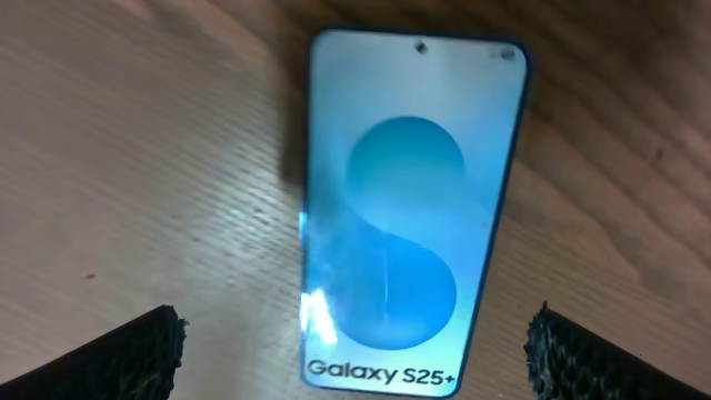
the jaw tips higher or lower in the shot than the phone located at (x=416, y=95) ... lower
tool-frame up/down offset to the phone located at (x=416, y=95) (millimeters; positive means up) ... +51
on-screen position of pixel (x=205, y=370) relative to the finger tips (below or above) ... below
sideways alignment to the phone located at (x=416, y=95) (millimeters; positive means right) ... +20
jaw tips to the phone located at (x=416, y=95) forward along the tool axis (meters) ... 0.055
